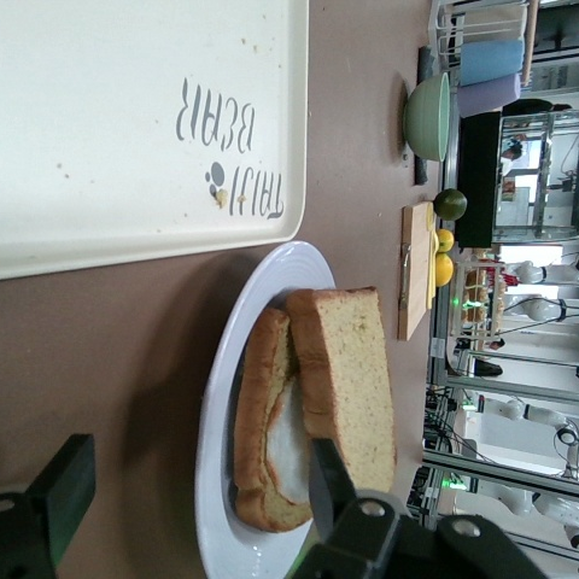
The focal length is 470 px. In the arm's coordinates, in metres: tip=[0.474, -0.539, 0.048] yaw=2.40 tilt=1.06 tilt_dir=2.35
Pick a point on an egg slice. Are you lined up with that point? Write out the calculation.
Egg slice: at (290, 449)
Where the gripper would land if it went straight down: (90, 439)
Offset right in the picture ≈ 0.119 m
Offset up in the picture ≈ -0.048 m
Picture right, in the arm's axes = (cos(yaw), sin(yaw)) = (cos(2.40), sin(2.40)) = (-0.737, 0.675)
Picture up, in the arm's axes = (-sin(yaw), cos(yaw)) = (-0.675, -0.737)
Move = offset right × picture right + offset up × picture up = 0.119 × (-0.737, 0.675) + (-0.048) × (-0.675, -0.737) = (-0.055, 0.116) m
Target = tip + move = (0.474, -0.539) + (-0.055, 0.116) = (0.419, -0.423) m
Length of the move = √((-0.055)² + 0.116²) = 0.128 m
Lined up (within 0.02 m)? 0.128 ≥ 0.02, so no
